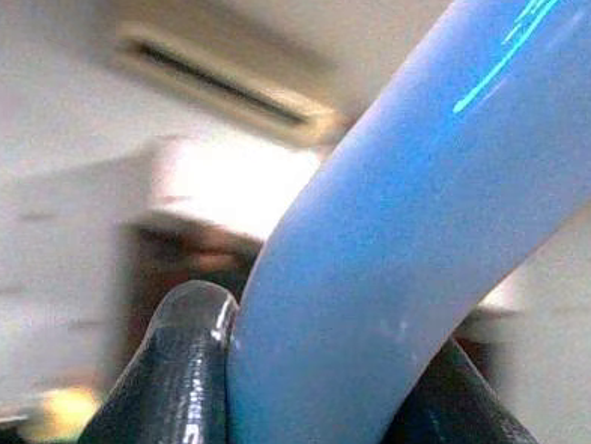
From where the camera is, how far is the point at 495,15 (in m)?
0.065

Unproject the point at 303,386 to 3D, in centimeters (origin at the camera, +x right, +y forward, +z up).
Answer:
(0.1, 6.5, -1.8)

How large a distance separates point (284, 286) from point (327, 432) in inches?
0.65

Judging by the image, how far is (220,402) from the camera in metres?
0.064

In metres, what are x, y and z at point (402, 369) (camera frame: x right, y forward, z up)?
(0.011, 0.065, -0.016)

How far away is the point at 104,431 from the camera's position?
59mm

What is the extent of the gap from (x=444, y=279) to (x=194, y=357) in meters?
0.028

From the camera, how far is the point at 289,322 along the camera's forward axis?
66 millimetres

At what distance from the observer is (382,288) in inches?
2.48

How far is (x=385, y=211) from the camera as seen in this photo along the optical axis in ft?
0.207

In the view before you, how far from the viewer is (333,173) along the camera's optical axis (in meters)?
0.069

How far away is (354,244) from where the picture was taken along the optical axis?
0.064 metres

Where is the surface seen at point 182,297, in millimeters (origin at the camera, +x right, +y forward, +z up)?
(-15, 82, -10)

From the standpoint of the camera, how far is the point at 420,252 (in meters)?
0.063

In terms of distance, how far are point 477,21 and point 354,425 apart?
0.146 ft

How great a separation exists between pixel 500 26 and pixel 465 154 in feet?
0.045
